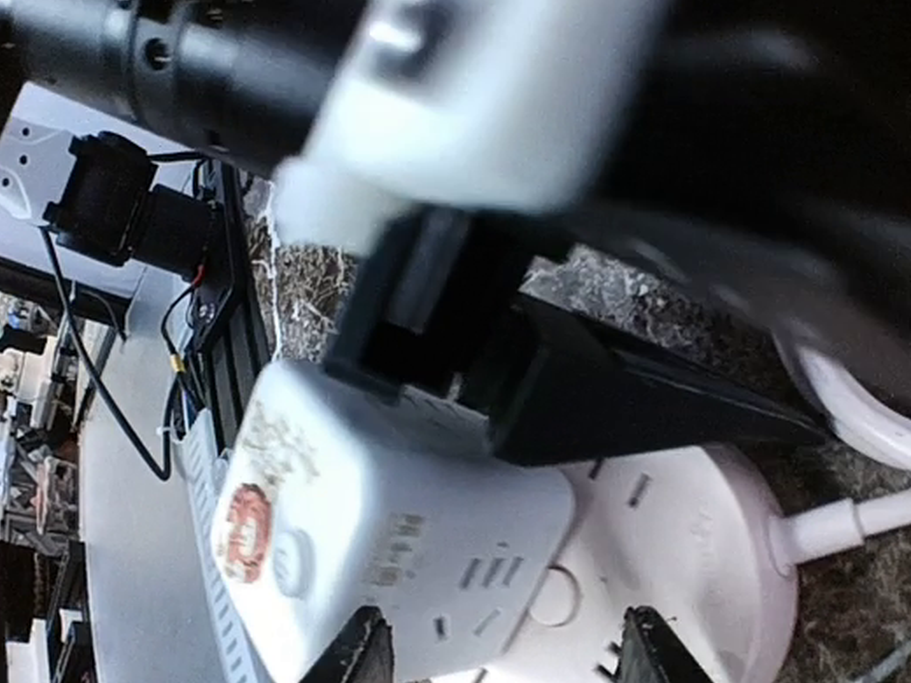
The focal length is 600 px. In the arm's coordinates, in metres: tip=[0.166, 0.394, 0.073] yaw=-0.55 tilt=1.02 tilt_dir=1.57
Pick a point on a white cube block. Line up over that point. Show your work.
White cube block: at (386, 506)
Spot straight below the gripper: (616, 615)
Error right in the image ≈ -0.011 m
Error up in the image ≈ 0.022 m
Image right, in the arm's axes = (cos(yaw), sin(yaw)) = (cos(-0.55), sin(-0.55)) = (0.853, -0.523)
Image up, in the arm's axes = (-sin(yaw), cos(yaw)) = (0.523, 0.853)
Move = error right × image right + error up × image up = -0.011 × (0.853, -0.523) + 0.022 × (0.523, 0.853) = (0.002, 0.025) m
Target = tip + move = (0.166, 0.394) + (0.002, 0.025) = (0.168, 0.419) m
Distance to move = √(0.002² + 0.025²) = 0.025 m
Lined up before moving (within 0.02 m)? 0.025 ≥ 0.02, so no
